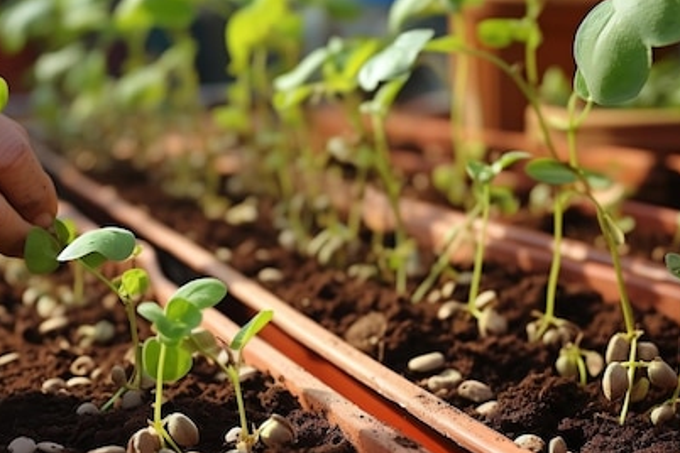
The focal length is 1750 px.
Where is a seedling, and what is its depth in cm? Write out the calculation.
Position in the image: (175, 340)
Opposite edges: (151, 426), (195, 279)
Size in pixels = √((195 - 151)² + (426 - 279)²) = 153 px
Actual size ≈ 4.4 cm
Depth = focal length · actual size / size in pixels = 1750 · 4.4 / 153 = 50.3 cm
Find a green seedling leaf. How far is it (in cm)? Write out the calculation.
Position in the image: (100, 245)
Opposite edges: (58, 256), (136, 240)
Size in pixels = √((136 - 58)² + (256 - 240)²) = 80 px
Actual size ≈ 2.3 cm
Depth = focal length · actual size / size in pixels = 1750 · 2.3 / 80 = 50.3 cm
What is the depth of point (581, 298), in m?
0.621
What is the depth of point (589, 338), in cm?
58.7
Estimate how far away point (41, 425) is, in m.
0.532
